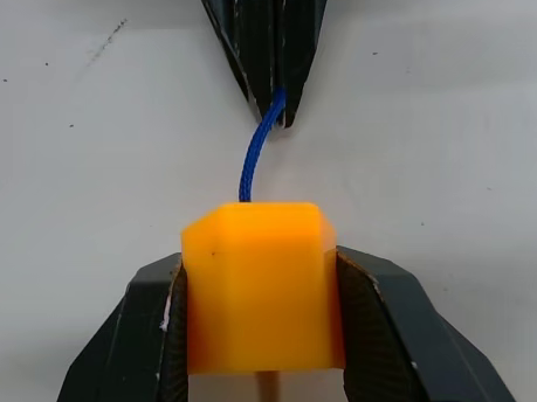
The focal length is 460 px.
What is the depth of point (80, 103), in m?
0.12
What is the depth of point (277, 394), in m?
0.10
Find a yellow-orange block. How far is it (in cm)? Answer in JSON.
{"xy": [263, 304], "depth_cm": 7.9}
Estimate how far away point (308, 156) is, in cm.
11.3
